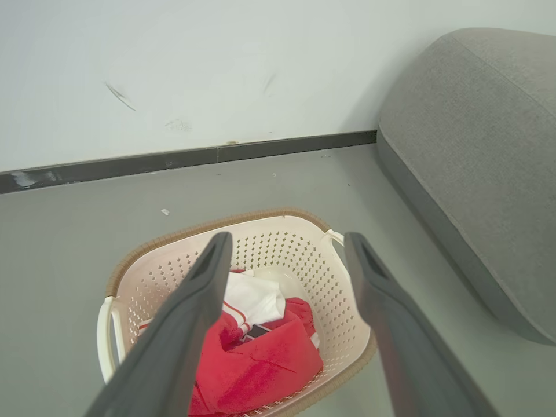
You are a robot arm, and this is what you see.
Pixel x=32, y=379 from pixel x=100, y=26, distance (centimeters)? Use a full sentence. Between pixel x=32, y=379 and pixel x=100, y=26, the distance is 47.0 cm.
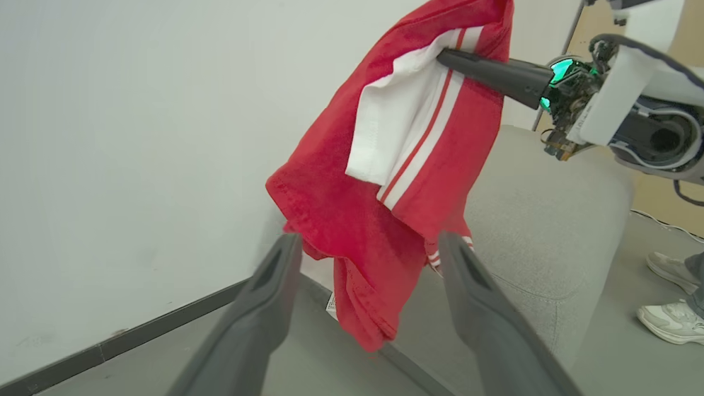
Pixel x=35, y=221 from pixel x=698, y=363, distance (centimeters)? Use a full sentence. Between pixel x=35, y=221 and pixel x=698, y=363, the distance is 142.4 cm.
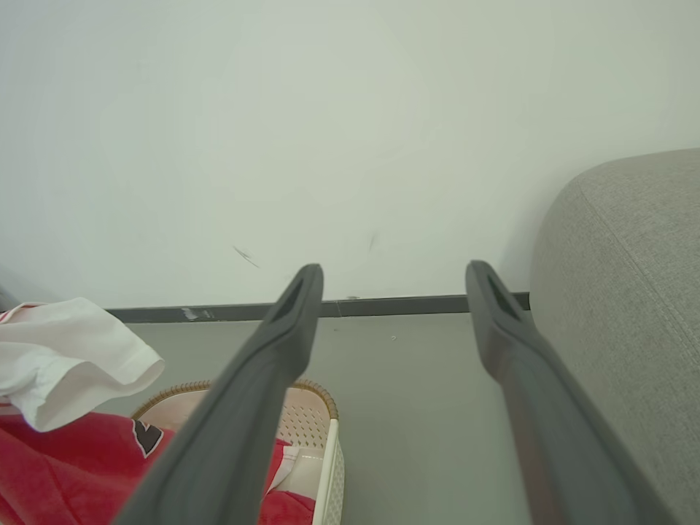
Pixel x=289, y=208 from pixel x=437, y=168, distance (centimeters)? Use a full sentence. Between pixel x=289, y=208 and pixel x=437, y=168, the distance is 25.4 cm.
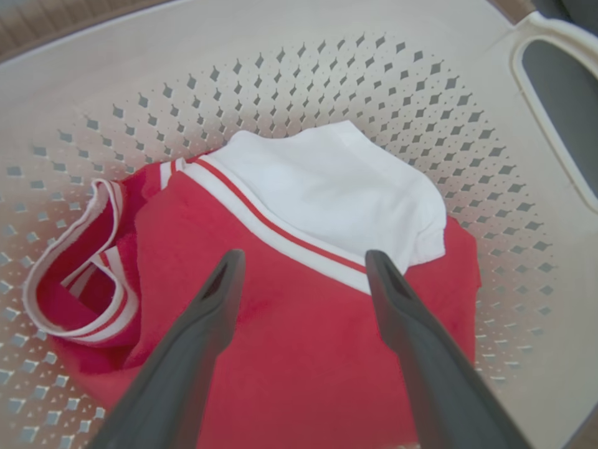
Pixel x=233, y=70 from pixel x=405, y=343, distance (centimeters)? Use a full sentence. Between pixel x=233, y=70 and pixel x=405, y=343, the distance is 14.3 cm.
